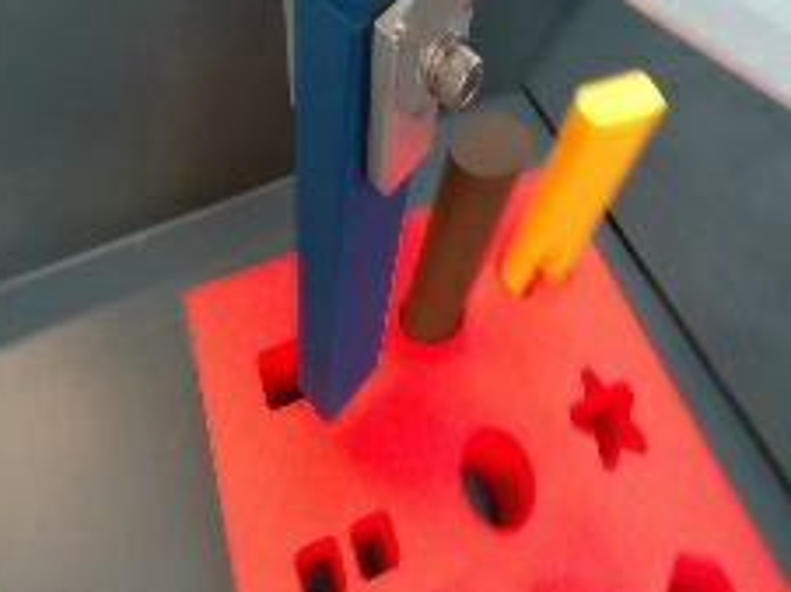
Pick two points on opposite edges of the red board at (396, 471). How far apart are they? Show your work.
Physical size ~ 23.3 cm
Endpoints: (220, 502), (689, 420)
Size in pixels = sqrt((689 - 220)**2 + (502 - 420)**2) = 476 px
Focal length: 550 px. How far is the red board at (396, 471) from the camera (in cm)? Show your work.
Distance from the camera = focal length * physical size / size in pixels = 550 * 23.3 / 476 = 26.9 cm
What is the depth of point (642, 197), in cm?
37.8
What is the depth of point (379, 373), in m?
0.27
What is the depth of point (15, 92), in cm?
28.6
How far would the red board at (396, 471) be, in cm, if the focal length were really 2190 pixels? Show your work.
Distance from the camera = focal length * physical size / size in pixels = 2190 * 23.3 / 476 = 107.2 cm
